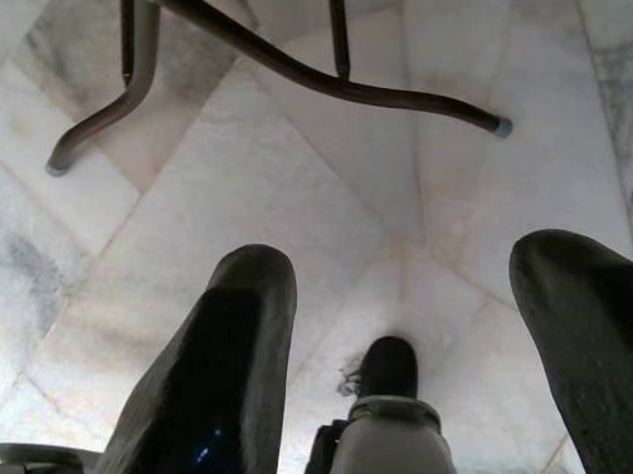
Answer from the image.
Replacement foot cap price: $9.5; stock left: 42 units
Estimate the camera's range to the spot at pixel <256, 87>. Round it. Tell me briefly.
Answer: It's about 72 cm away.
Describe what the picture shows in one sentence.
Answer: Two dark gripper fingers point out over a pale marble-tiled floor, with curved brown metal legs standing near the top.
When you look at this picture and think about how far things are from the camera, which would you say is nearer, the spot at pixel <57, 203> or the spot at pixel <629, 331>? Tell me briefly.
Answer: It's the spot at pixel <629, 331>.
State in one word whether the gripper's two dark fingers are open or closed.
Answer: open
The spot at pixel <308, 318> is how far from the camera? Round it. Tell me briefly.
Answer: About 66 cm from the camera.
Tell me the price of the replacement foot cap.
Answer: The replacement foot cap costs $9.5.
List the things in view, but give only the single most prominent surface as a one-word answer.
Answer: floor
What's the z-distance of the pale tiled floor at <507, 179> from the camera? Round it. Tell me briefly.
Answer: About 65 cm from the camera.
